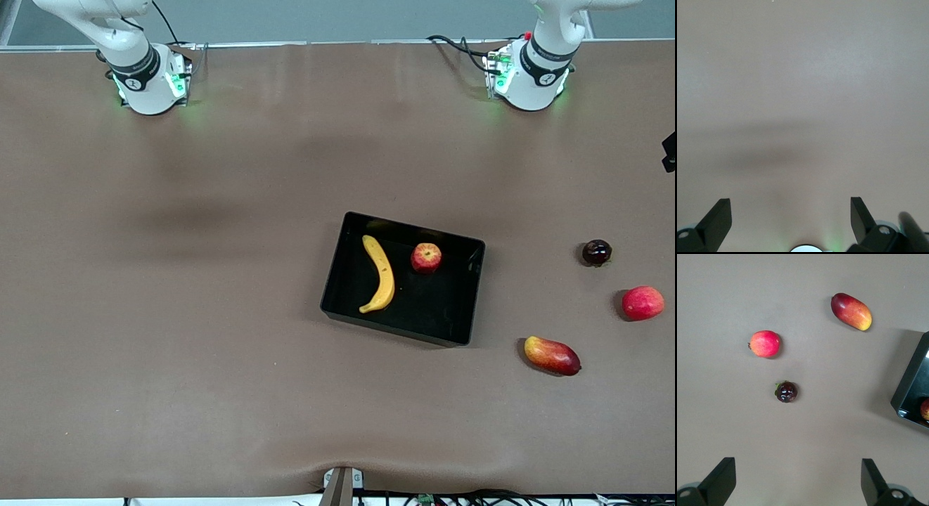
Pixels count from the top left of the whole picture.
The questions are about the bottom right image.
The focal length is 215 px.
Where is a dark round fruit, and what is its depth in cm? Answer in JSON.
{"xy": [786, 392], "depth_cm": 59.2}
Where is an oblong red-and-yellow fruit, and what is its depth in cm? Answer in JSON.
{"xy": [851, 311], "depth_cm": 53.7}
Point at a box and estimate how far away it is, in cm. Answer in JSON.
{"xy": [912, 378], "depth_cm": 52.1}
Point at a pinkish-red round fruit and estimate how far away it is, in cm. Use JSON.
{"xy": [764, 343], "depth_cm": 55.9}
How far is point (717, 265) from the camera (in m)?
0.60
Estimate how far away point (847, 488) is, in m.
0.67
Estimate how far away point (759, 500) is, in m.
0.70
